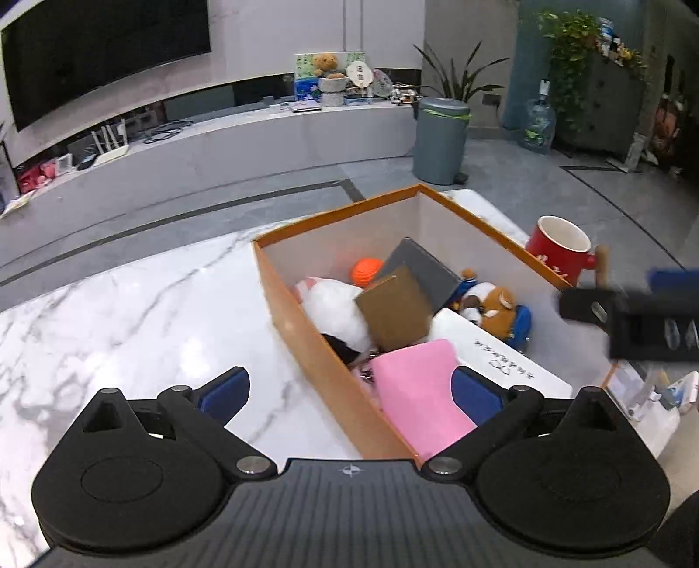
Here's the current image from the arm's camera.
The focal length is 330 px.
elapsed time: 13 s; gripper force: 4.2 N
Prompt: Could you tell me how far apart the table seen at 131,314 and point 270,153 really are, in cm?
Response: About 119.7cm

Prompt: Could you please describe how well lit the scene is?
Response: The scene is brightly and fairly evenly lit.

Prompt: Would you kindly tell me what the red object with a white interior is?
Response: It is a mug.

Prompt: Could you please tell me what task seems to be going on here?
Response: Sorting or picking assorted items

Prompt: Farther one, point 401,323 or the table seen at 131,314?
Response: The table seen at 131,314

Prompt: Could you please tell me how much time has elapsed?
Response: 13 s

